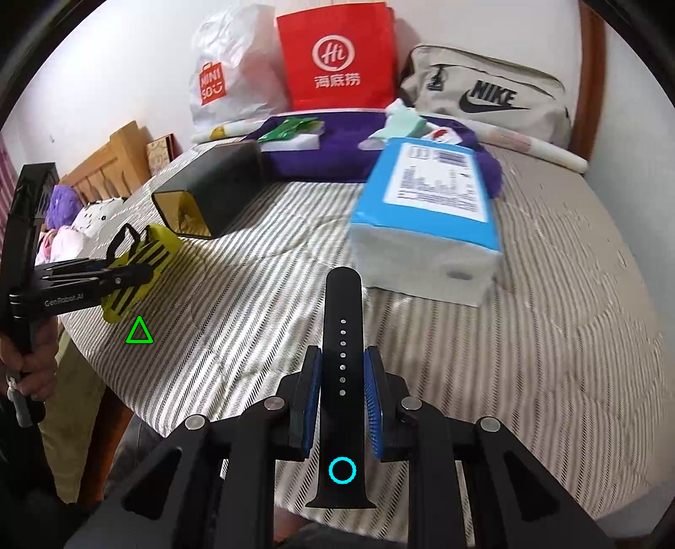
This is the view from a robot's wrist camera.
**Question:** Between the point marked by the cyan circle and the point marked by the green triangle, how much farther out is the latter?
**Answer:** 8.9 cm

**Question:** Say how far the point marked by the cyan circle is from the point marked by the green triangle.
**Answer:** 20.7 cm

